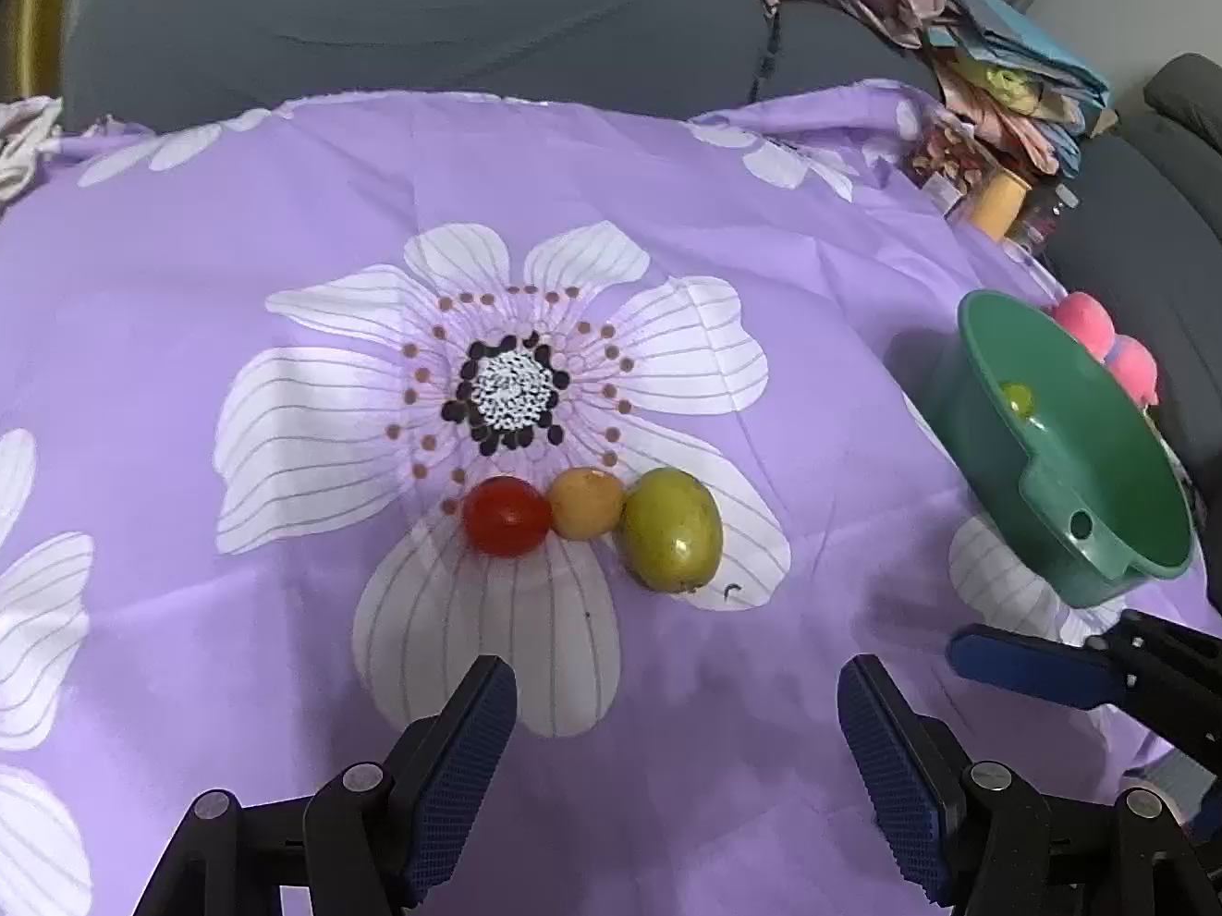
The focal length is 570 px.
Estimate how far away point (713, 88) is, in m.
0.490
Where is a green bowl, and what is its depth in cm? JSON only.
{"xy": [983, 398], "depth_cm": 23.3}
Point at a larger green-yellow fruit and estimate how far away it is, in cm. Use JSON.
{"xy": [673, 530], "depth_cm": 18.3}
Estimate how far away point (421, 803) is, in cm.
6.9
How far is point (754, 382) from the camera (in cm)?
25.0
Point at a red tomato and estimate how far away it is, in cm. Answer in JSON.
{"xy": [504, 516], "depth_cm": 17.4}
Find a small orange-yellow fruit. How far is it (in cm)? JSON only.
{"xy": [587, 505], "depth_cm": 18.7}
